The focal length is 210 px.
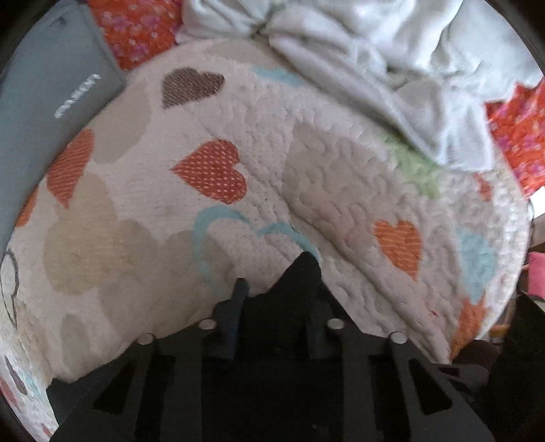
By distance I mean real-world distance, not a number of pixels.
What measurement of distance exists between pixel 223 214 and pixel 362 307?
12.6cm

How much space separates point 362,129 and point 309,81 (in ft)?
0.278

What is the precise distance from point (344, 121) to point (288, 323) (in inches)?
7.29

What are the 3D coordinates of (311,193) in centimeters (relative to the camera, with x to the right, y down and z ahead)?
(3.1, -2.8, 16.0)

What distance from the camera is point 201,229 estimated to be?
145 millimetres

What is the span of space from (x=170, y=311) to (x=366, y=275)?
146 mm

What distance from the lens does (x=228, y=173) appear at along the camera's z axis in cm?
16.1

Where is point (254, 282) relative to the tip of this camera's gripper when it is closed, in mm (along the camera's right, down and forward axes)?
(-11, 1, 7)

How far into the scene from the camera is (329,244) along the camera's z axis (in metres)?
0.154

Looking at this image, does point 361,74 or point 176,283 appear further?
point 361,74

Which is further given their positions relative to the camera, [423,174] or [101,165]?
[423,174]

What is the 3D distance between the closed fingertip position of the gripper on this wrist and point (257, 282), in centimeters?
1.2

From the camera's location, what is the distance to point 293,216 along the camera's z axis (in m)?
0.158

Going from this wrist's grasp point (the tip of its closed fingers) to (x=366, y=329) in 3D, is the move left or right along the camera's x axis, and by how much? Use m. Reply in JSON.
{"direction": "right", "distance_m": 0.073}

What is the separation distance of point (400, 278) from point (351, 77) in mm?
200

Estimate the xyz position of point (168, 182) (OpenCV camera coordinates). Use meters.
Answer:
(-0.082, -0.037, 0.151)

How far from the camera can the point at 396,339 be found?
6.5 cm

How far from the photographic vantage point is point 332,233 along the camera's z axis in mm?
153

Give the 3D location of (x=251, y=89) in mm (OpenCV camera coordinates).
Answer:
(-20, -142, 178)

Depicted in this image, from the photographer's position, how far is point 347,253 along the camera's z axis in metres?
0.150

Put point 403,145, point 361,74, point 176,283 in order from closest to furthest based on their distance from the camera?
point 176,283
point 361,74
point 403,145

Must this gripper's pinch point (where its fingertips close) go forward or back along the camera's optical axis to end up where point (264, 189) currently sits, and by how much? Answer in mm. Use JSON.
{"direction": "forward", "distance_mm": 30}

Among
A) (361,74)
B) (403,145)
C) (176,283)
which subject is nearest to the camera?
(176,283)

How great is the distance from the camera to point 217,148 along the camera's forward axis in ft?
0.537

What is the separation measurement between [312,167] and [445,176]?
169 millimetres

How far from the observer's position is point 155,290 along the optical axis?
0.424ft

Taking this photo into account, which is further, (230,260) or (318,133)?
(318,133)
